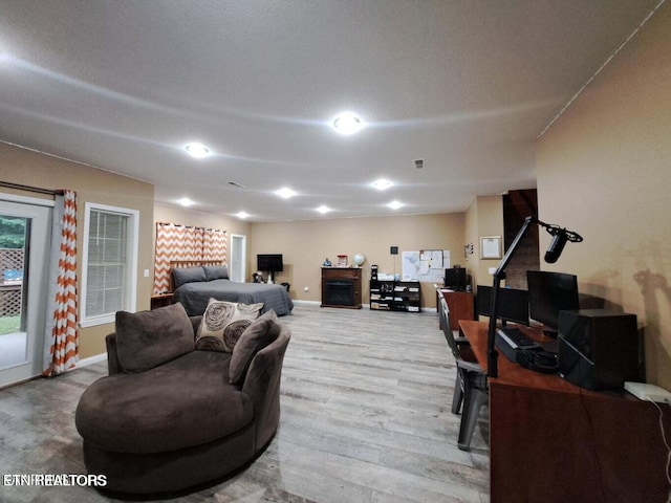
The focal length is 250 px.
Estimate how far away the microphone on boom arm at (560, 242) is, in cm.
136.6
